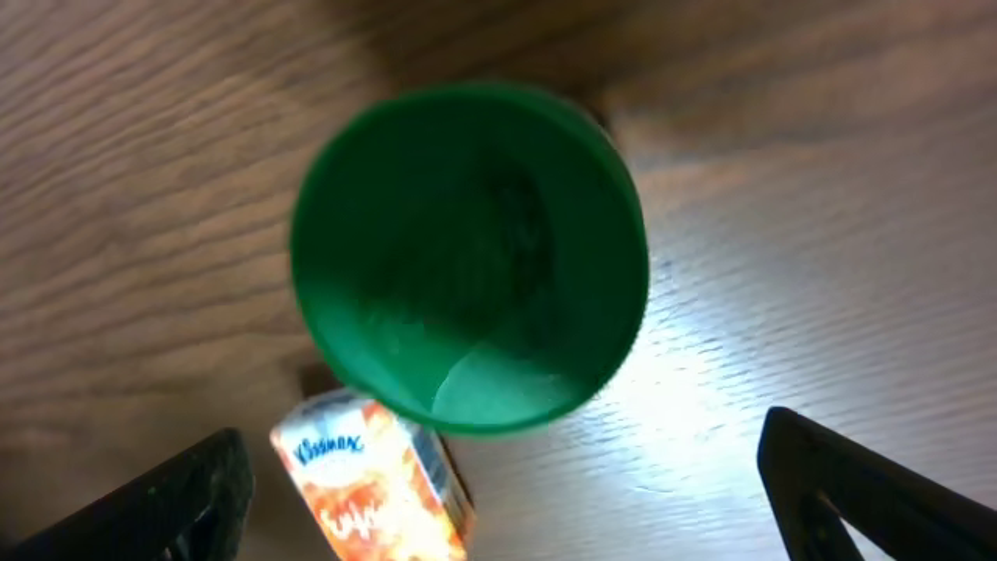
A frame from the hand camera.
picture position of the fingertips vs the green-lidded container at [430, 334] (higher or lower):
lower
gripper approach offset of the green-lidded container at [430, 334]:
0.018 m
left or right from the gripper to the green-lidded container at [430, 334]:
left
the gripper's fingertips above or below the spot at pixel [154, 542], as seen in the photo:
above
